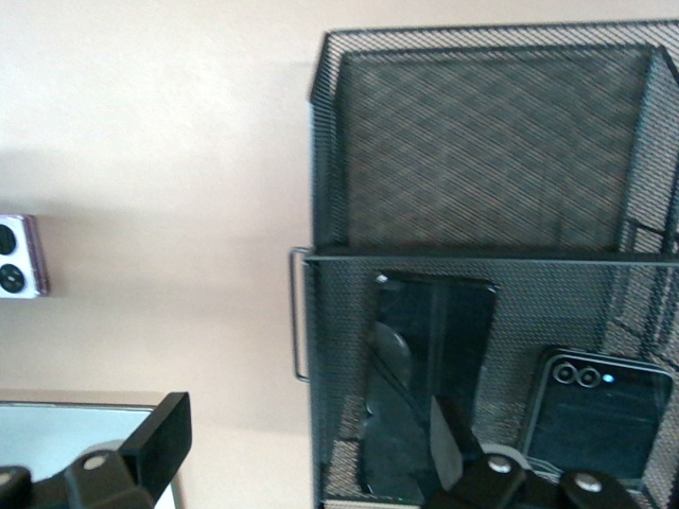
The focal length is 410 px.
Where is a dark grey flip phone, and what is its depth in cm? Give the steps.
Pixel: (598, 415)
Edge pixels: (530, 397), (658, 430)
Size in pixels = sqrt((658 - 530)**2 + (430 - 397)**2) = 132 px
True size ~ 7.4 cm
Depth = focal length * true size / size in pixels = 410 * 7.4 / 132 = 23.0 cm
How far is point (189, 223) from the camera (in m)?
0.393
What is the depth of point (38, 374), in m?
0.460
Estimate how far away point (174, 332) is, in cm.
42.6
